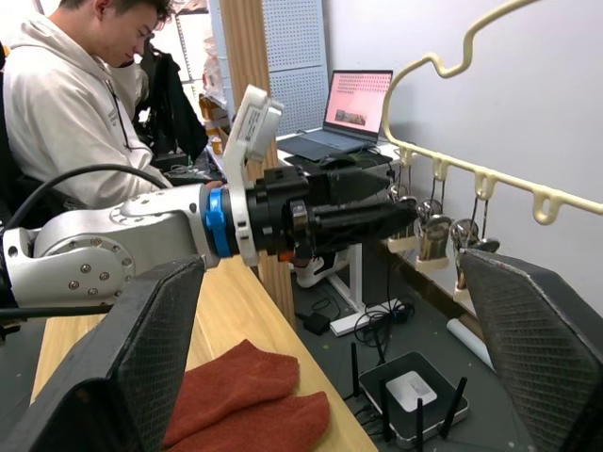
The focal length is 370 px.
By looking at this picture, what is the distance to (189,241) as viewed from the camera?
243mm

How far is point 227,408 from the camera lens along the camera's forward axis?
0.355 m

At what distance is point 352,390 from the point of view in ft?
3.436

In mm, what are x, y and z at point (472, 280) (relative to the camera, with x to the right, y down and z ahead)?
(47, 16, 100)

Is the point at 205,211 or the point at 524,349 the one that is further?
the point at 205,211

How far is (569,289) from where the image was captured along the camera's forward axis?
7.3cm

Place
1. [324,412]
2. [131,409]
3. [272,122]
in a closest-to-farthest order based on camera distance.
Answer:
[131,409] → [272,122] → [324,412]

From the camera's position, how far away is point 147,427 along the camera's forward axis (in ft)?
0.216

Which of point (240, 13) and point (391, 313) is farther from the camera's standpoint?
point (391, 313)

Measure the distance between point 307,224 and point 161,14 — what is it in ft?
2.868

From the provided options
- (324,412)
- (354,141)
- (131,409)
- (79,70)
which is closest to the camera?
(131,409)

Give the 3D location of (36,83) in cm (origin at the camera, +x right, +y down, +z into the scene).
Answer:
(-53.0, -28.0, 72.6)

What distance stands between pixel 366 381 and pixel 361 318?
0.878ft

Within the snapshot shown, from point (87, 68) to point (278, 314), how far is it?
753mm

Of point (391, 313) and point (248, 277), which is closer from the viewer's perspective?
point (248, 277)

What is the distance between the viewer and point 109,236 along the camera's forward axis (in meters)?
0.215

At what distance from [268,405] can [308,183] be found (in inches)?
9.39

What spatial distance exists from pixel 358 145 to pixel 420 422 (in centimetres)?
81.1

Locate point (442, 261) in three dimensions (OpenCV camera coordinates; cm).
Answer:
(9.3, 2.5, 24.3)

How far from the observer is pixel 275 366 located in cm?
39.6

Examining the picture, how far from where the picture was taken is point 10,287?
20.6 cm

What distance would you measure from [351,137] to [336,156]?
0.246m

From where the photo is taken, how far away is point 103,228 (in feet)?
0.715
